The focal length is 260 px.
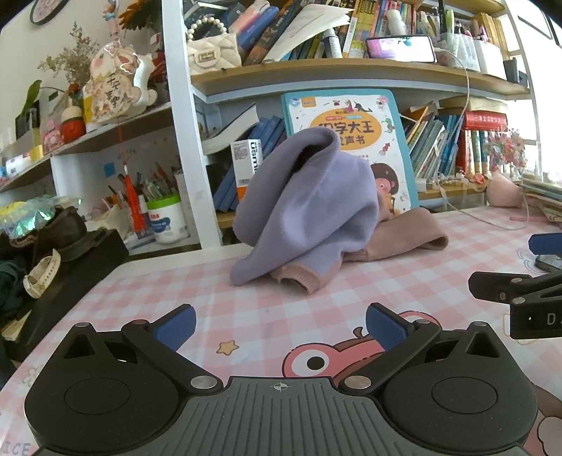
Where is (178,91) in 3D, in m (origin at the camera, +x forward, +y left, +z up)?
(0.387, 0.184, 0.270)

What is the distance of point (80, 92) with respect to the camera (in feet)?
1.407

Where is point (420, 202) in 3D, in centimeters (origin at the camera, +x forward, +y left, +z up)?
(49.3, -29.1, 8.4)

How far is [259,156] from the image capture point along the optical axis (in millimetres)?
489

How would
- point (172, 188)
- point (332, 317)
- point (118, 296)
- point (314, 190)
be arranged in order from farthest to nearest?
point (172, 188) > point (118, 296) > point (314, 190) > point (332, 317)

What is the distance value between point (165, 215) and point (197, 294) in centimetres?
27.2

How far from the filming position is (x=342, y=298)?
26.3 centimetres

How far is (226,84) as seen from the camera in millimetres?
449

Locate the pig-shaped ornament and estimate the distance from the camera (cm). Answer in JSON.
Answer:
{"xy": [114, 93], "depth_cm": 37.2}

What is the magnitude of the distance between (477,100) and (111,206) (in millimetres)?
1056

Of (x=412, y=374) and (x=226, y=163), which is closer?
(x=412, y=374)

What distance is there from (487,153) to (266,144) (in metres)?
0.586

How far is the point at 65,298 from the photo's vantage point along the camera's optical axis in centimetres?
30.2

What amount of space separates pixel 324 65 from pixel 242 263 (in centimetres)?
38.8

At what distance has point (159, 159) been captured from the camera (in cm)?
69.0

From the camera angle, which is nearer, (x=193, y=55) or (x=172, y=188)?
(x=193, y=55)

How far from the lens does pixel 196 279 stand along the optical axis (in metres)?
0.362

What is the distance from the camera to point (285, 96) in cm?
46.1

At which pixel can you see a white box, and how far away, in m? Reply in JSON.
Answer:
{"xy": [250, 162], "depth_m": 0.461}
